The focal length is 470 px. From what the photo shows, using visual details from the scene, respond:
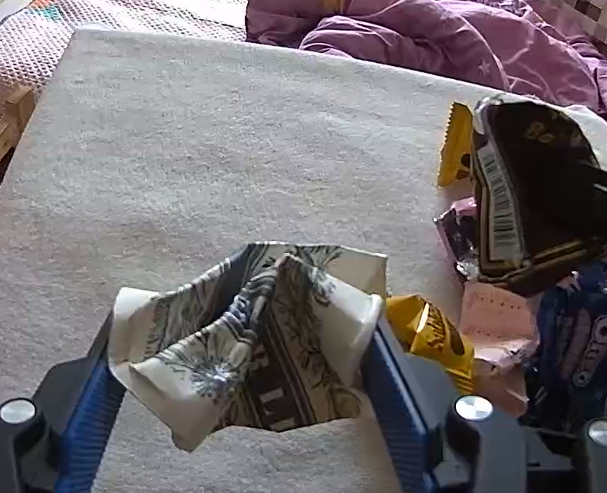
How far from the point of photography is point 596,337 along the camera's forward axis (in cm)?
19.0

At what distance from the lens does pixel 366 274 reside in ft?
0.41

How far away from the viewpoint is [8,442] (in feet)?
0.21

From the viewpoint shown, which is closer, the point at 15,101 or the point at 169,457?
the point at 169,457

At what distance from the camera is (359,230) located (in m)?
0.26

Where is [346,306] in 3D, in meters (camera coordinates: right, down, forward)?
(0.010, 0.014, 0.111)

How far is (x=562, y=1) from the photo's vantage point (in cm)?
131.3

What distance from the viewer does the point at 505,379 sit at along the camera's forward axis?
0.604 ft

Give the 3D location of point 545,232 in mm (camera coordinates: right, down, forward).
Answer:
(71, -2, 125)

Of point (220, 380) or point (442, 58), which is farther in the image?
point (442, 58)

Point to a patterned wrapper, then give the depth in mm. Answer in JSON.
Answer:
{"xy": [252, 332], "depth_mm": 108}

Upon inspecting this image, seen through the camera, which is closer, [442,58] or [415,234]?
[415,234]

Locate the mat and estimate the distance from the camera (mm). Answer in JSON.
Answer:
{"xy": [190, 148], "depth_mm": 261}

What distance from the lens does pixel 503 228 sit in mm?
131

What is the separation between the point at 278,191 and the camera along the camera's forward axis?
0.850 feet

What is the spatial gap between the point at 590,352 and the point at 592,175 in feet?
0.39

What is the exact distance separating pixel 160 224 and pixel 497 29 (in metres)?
1.07

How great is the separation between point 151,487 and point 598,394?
7.97 inches

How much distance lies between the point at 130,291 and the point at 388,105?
0.28m
